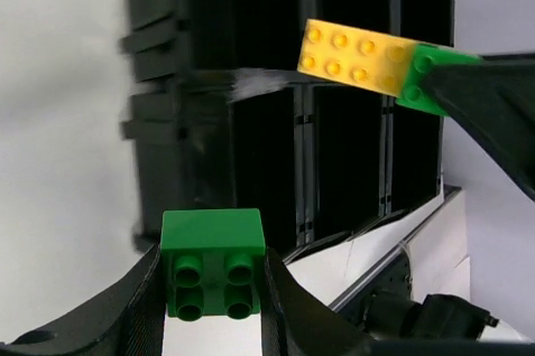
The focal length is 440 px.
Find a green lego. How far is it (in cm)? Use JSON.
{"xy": [213, 249], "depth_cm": 13.1}
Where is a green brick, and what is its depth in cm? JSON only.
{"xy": [427, 57], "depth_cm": 21.5}
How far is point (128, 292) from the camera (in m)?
0.101
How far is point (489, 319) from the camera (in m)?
0.472
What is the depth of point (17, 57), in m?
0.281
